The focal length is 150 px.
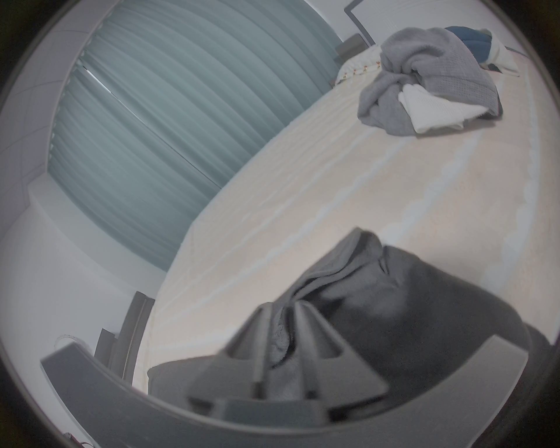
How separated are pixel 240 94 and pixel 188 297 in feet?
4.357

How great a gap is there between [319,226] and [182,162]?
144.9cm

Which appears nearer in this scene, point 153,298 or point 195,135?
point 195,135

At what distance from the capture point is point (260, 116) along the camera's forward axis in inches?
40.98

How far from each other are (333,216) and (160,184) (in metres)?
1.671

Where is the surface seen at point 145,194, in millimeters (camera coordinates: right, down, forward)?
(-1408, -311, 1241)

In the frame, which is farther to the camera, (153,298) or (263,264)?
(153,298)

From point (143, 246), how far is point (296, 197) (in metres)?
2.353

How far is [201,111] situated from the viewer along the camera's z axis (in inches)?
36.92

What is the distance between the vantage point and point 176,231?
155.4 cm

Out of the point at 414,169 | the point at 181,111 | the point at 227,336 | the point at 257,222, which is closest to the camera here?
the point at 414,169

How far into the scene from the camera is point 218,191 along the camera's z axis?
1.348 m

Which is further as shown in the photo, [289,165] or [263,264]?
[289,165]

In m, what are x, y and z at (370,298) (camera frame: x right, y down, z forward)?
(0.058, 0.048, 0.083)

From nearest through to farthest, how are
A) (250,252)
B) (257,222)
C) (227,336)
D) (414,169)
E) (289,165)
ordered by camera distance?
1. (414,169)
2. (227,336)
3. (250,252)
4. (257,222)
5. (289,165)

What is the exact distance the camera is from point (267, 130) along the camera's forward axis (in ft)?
3.632

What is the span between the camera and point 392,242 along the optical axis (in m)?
0.097

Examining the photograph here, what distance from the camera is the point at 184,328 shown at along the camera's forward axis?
23.2cm

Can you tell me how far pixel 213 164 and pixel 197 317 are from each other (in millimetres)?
1271

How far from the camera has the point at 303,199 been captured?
0.216 m

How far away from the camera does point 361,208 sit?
0.448ft

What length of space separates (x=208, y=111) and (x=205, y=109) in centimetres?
3.5

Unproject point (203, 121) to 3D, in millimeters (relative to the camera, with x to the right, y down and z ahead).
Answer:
(-611, -824, 989)
